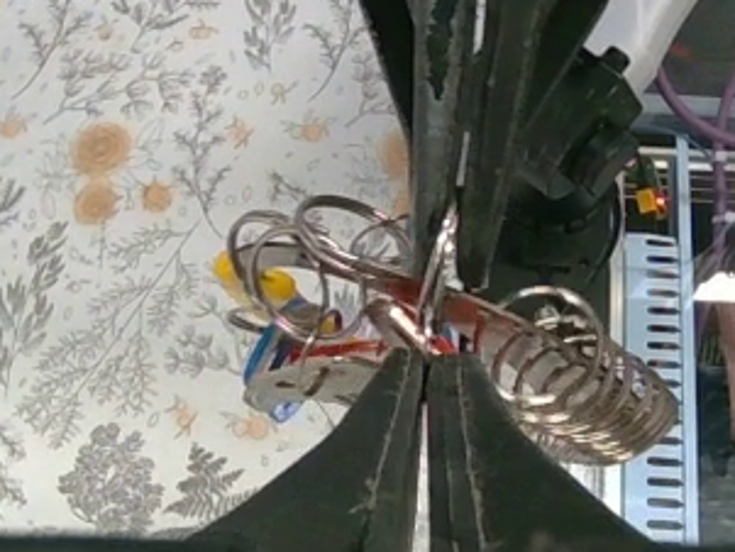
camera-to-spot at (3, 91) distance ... 66 centimetres
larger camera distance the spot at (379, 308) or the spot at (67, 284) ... the spot at (67, 284)
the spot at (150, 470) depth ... 54 centimetres
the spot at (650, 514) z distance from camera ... 50 centimetres
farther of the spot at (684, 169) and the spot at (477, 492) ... the spot at (684, 169)
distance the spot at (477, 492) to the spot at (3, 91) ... 64 centimetres
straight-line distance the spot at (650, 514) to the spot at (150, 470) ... 27 centimetres
